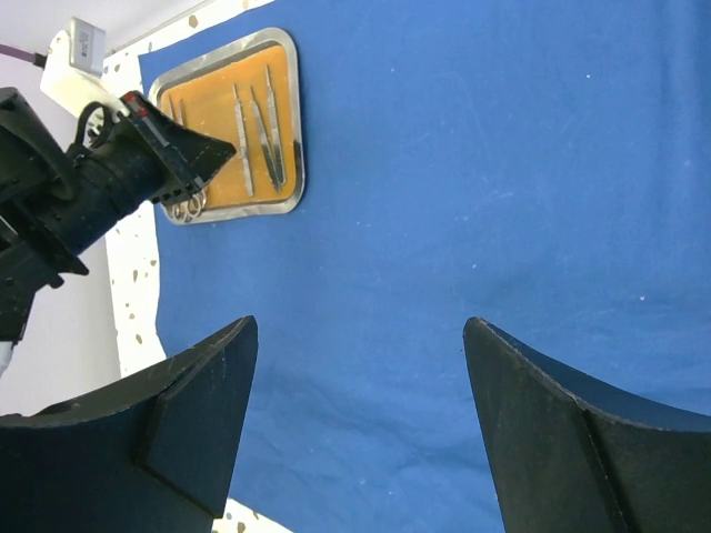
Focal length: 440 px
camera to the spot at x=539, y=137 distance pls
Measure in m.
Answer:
0.316 m
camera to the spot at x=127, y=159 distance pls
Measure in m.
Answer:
0.362 m
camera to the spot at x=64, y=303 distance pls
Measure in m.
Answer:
0.713 m
